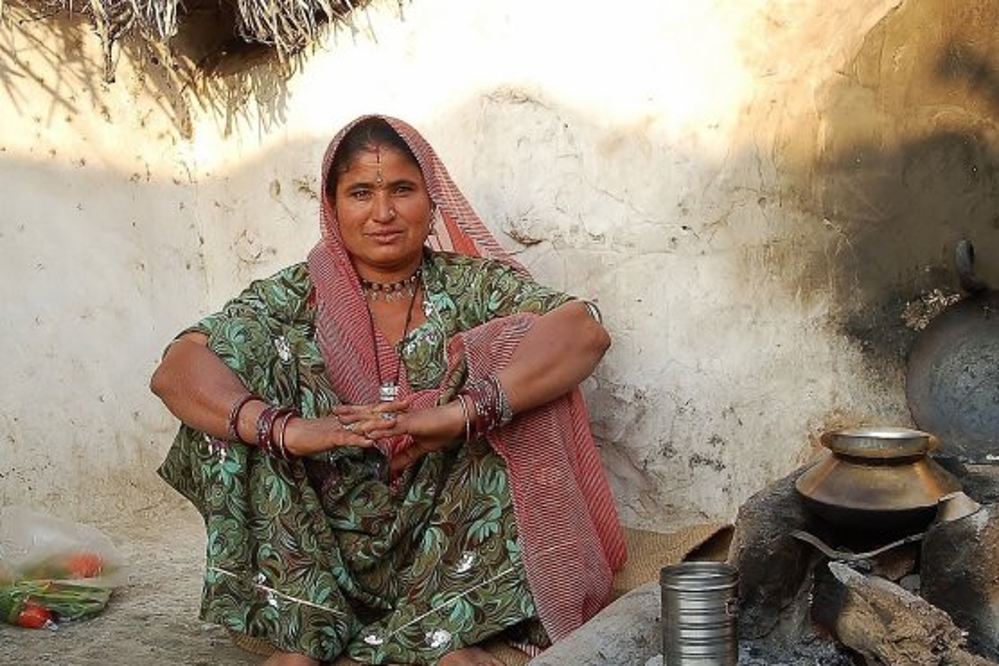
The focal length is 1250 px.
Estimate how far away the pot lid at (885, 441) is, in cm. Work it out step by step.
Endpoints: (820, 443), (937, 443)
True size: about 21.7 cm
Apparent size = 937 - 820 = 117 px
Distance = focal length * true size / apparent size = 1250 * 21.7 / 117 = 231.8 cm
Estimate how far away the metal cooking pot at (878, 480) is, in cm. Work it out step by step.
Endpoints: (795, 485), (962, 485)
True size: about 31.1 cm
Apparent size = 962 - 795 = 167 px
Distance = focal length * true size / apparent size = 1250 * 31.1 / 167 = 232.8 cm
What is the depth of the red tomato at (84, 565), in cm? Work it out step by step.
Endpoints: (65, 565), (103, 565)
True size: about 10.9 cm
Apparent size = 103 - 65 = 38 px
Distance = focal length * true size / apparent size = 1250 * 10.9 / 38 = 358.6 cm
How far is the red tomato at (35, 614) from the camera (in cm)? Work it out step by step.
Endpoints: (16, 617), (53, 617)
True size: about 9.6 cm
Apparent size = 53 - 16 = 37 px
Distance = focal length * true size / apparent size = 1250 * 9.6 / 37 = 324.3 cm
